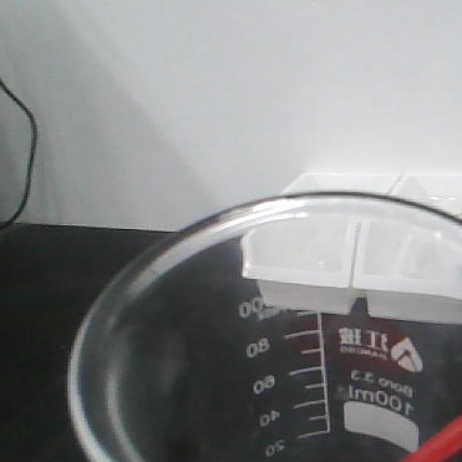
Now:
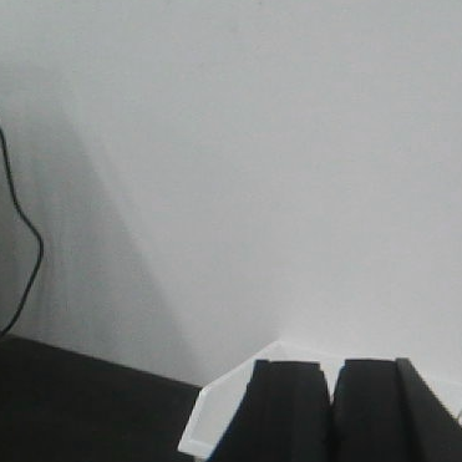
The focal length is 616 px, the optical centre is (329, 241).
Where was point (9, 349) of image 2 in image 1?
[21, 235]
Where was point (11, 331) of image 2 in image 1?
[20, 218]
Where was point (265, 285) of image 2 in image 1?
[283, 116]
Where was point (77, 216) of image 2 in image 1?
[63, 79]
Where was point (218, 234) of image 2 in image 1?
[222, 70]
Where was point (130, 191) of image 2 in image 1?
[116, 39]
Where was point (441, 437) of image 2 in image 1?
on the gripper
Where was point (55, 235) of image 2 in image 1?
[43, 107]
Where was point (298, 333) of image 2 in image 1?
[324, 159]
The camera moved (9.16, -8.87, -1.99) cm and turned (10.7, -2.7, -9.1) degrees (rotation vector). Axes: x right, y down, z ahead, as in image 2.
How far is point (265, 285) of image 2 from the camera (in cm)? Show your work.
In image 1: (283, 116)
Lens distortion: small
With the camera's turn undone = (283, 116) rotated by (-10.7, 2.7, 9.1) degrees = (324, 229)
Parallax in x = 324 - 265 = 59 px
Pixels from centre = 324 - 329 = -5 px
Depth = (focal length * move right - pixels from centre * move ahead) / parallax = (616 * 9.16 - (-5) * (-1.99)) / 59 = (5642.56 - 9.95) / 59 = 5632.61 / 59 = 95.5 cm
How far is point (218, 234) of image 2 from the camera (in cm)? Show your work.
In image 1: (222, 70)
Lens distortion: small
With the camera's turn undone = (222, 70) rotated by (-10.7, 2.7, 9.1) degrees = (273, 178)
Parallax in y = 178 - 234 = -56 px
Pixels from centre = 178 - 241 = -63 px
Depth = (focal length * move down - pixels from centre * move ahead) / parallax = (616 * (-8.87) - (-63) * (-1.99)) / (-56) = (-5463.92 - 125.37) / (-56) = -5589.29 / (-56) = 99.8 cm
